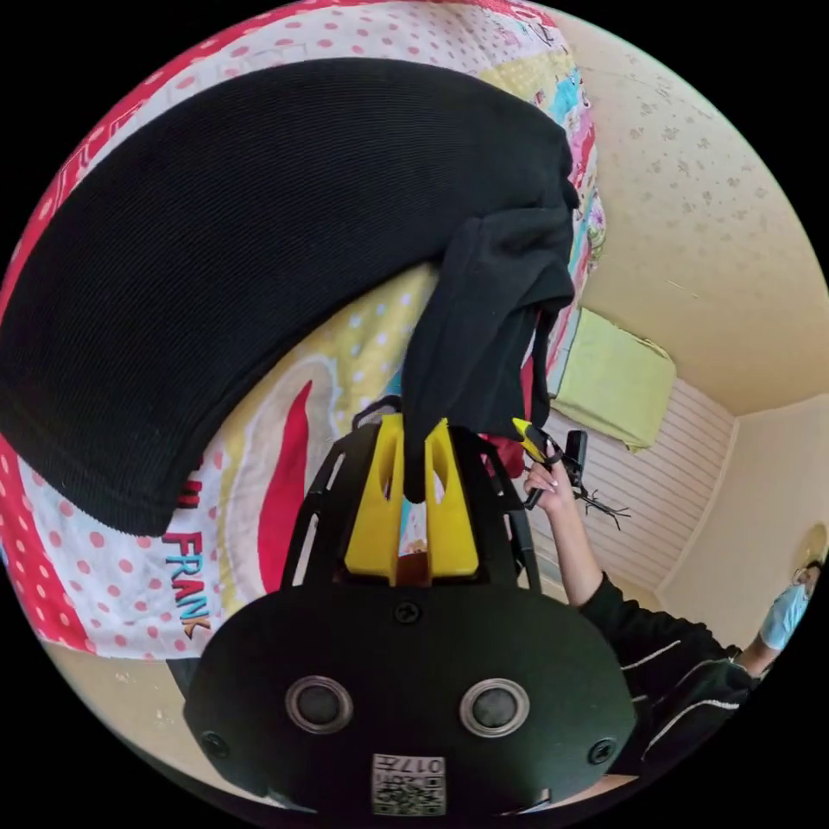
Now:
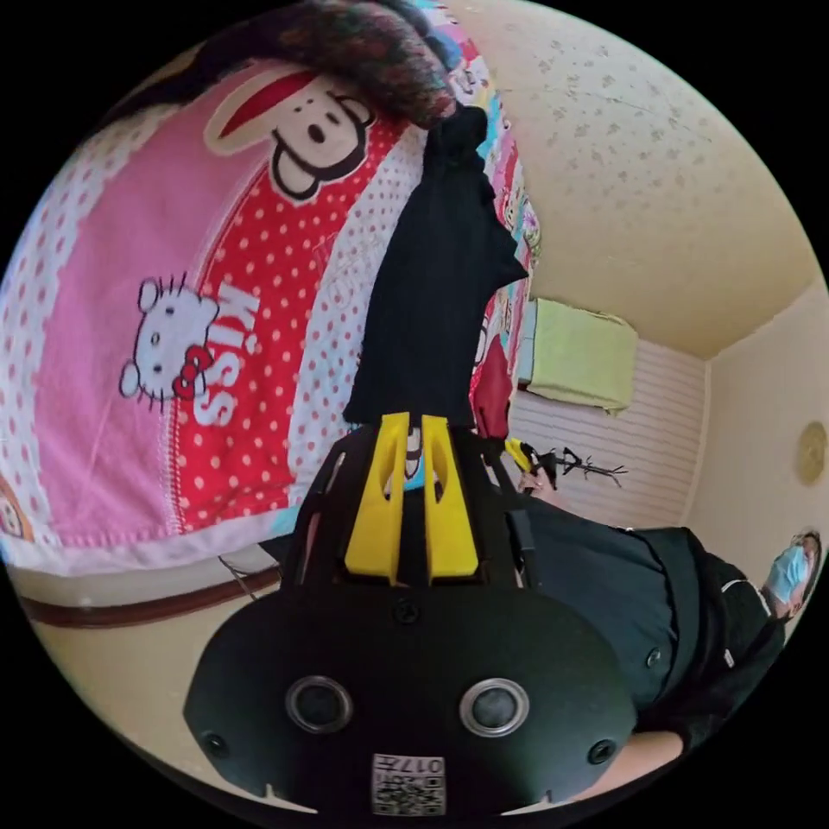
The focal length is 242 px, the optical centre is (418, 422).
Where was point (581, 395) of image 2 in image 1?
[606, 423]
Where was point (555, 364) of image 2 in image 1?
[587, 385]
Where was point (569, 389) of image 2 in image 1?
[594, 415]
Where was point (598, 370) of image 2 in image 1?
[629, 402]
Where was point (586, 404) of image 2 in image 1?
[608, 434]
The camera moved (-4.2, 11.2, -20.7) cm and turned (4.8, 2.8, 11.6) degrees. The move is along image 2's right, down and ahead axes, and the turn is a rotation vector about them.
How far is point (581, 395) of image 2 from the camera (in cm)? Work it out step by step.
In image 1: (606, 423)
Lens distortion: too large to triangulate
Depth by eye: about 217.4 cm
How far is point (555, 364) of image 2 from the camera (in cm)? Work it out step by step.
In image 1: (587, 385)
Lens distortion: too large to triangulate
Depth by eye: about 218.1 cm
